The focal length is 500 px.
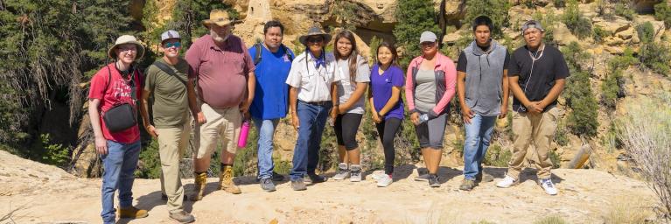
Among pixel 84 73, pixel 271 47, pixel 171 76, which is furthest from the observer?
pixel 84 73

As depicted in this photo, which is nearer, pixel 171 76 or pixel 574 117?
pixel 171 76

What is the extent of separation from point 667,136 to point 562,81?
110 cm

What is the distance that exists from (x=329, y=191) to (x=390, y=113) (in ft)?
3.72

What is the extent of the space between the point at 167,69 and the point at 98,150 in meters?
0.94

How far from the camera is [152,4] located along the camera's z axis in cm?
2209

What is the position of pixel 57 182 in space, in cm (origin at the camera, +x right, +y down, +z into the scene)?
(-358, 91, 646)

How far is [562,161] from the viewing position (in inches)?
867

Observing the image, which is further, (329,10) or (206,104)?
(329,10)

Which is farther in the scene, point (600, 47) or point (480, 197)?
point (600, 47)

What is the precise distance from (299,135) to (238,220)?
4.11 ft

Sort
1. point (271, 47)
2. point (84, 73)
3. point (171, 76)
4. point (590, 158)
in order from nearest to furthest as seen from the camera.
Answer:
1. point (171, 76)
2. point (271, 47)
3. point (84, 73)
4. point (590, 158)

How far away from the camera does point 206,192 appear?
560cm

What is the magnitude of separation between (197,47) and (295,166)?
1.72 m

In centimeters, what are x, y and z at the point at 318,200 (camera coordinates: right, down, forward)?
(-18, 94, 530)

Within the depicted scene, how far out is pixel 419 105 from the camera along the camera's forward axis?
18.7 feet

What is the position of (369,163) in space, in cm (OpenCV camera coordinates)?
(124, 186, 1828)

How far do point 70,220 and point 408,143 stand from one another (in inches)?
629

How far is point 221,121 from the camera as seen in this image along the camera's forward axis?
5188mm

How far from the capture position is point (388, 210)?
16.5 feet

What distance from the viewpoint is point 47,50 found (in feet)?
49.7

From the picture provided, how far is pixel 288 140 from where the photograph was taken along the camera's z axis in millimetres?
20406

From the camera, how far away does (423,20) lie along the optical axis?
2295 centimetres
